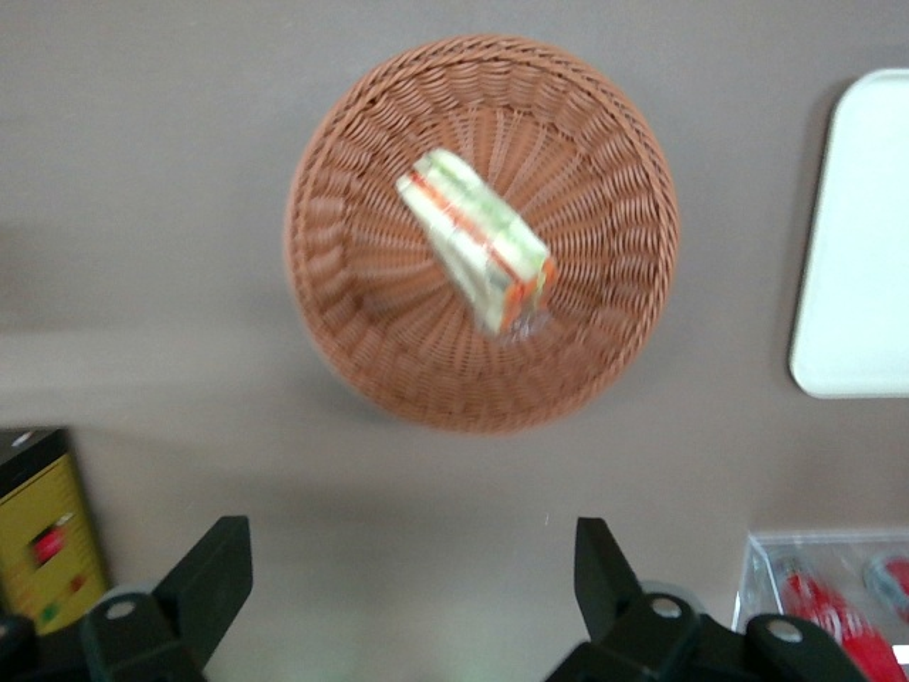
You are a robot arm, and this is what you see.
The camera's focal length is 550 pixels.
<question>Report the basket at x=341, y=284's offset above or below the gripper's aim line in the end effector's frame. Roughly is fine.</question>
<answer>up 6 centimeters</answer>
<question>up or down in the cam view to aim at the sandwich at x=477, y=262</question>
<answer>up</answer>
<question>How far do the fingertips need to slide left or right to match up with the basket at x=341, y=284? Roughly is fine.</question>
<answer>left 8 centimeters</answer>
<question>Does the TCP fall short of the basket at x=341, y=284 after 10 centimeters along its heading?</question>
<answer>yep</answer>
<question>If the end effector travels 15 centimeters straight along where it's pointed, does it stop short of the sandwich at x=477, y=262?</question>
<answer>yep</answer>
